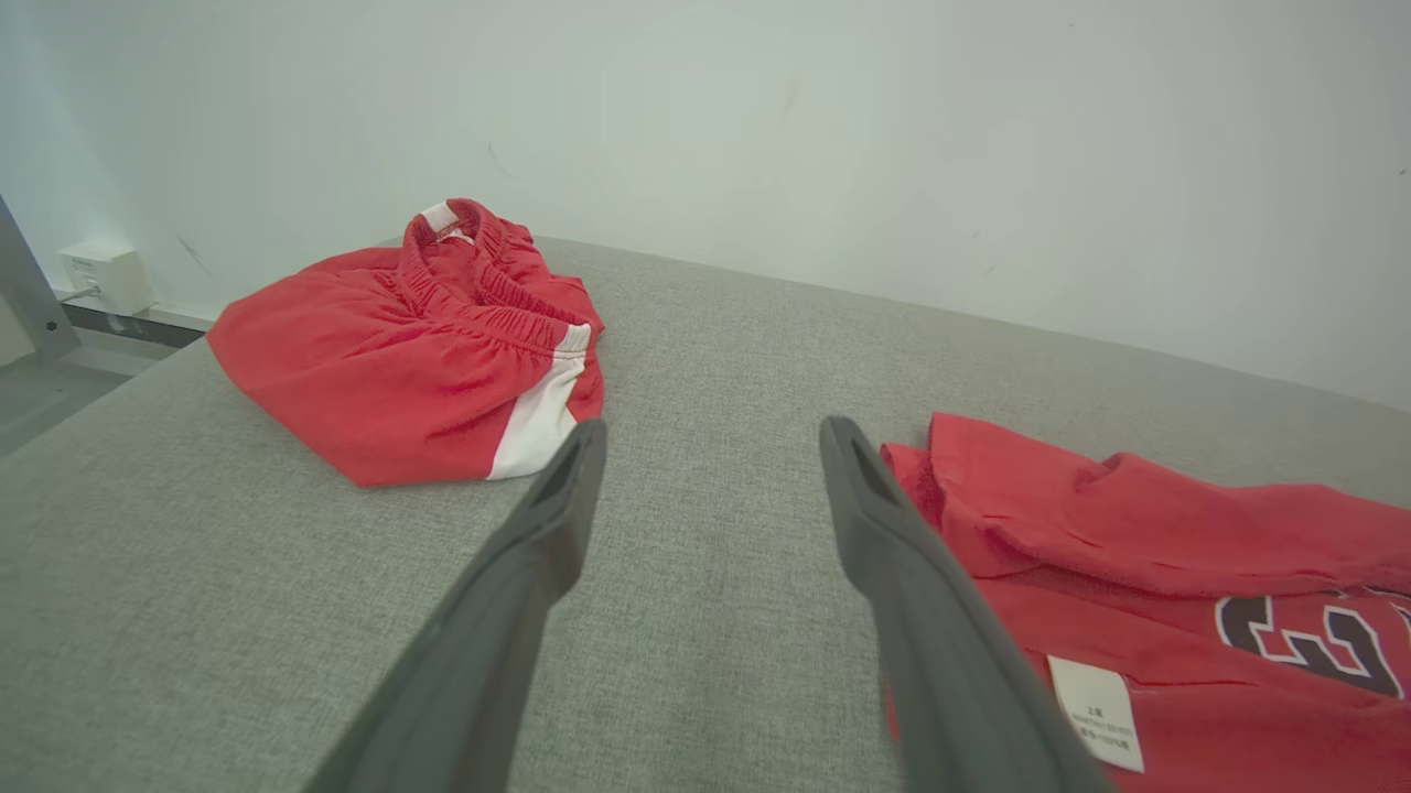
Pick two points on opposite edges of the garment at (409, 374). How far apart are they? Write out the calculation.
Actual size ≈ 15.7 cm
Edges: (292, 431), (585, 291)
Size in the image = √((585 − 292)² + (431 − 291)²) = 325 px
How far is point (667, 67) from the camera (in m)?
0.525
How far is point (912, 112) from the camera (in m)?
0.523
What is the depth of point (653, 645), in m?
0.180
